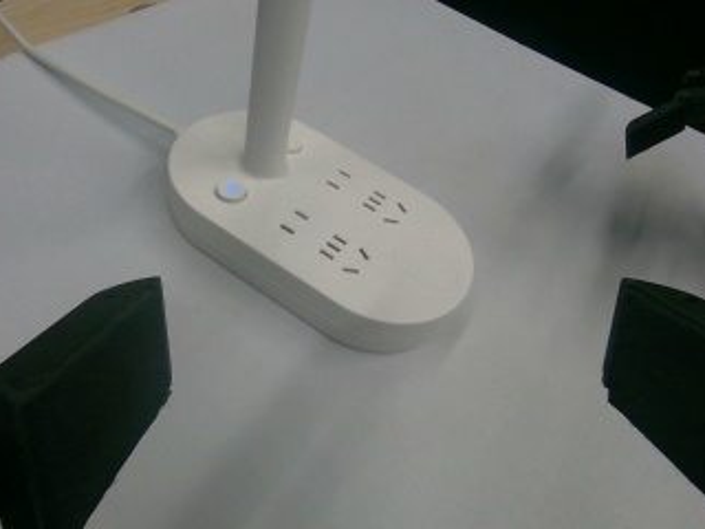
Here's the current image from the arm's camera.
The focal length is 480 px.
Prompt: Work out how far the round button @ 232,190 is from the camera's viewpoint.
Response: approx. 24.2cm

Prompt: From this vantage point, how far off is the spot at pixel 450,159?
Response: approx. 35.8cm

Prompt: For the log: distance between the spot at pixel 67,115 and the round button @ 232,190?
Response: approx. 13.6cm

Prompt: I want to know how far the spot at pixel 197,419 is from the camera.
Response: approx. 20.3cm

